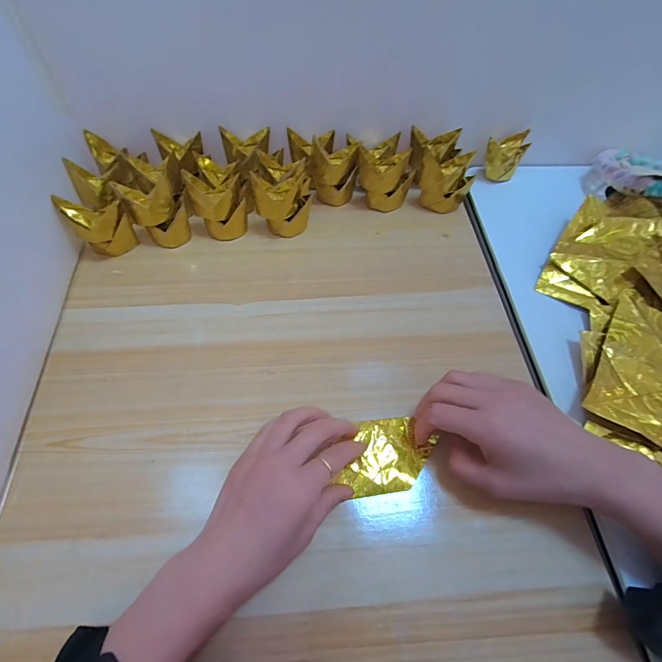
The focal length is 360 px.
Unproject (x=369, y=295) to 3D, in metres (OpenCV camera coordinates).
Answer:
(0.039, -0.038, 0.385)

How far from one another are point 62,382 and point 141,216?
0.617 ft

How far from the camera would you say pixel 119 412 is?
0.30 m

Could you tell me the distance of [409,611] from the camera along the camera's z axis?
239 millimetres

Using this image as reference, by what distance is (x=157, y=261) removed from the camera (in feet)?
1.31

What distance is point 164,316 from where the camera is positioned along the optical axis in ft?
1.17

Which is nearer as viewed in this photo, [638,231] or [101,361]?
[101,361]

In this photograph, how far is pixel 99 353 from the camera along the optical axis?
1.090 feet

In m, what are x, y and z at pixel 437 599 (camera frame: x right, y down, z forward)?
(0.072, 0.186, 0.243)

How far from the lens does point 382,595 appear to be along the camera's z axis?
244 millimetres

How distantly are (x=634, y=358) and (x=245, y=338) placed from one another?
351 millimetres

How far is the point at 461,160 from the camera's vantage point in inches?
16.71

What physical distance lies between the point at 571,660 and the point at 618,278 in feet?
1.08

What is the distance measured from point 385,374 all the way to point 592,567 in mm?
205

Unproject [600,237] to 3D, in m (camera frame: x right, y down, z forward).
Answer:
(0.289, -0.100, 0.410)

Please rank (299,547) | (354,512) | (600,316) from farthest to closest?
(600,316)
(354,512)
(299,547)

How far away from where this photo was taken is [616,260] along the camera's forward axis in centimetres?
38.8

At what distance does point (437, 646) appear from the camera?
22.9 cm

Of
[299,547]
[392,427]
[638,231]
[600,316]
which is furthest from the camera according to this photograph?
[638,231]

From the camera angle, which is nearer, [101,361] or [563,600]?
[563,600]

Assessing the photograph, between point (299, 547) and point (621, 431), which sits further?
point (621, 431)

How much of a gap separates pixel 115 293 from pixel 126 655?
31.4 centimetres

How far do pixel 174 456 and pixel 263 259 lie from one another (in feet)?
0.76
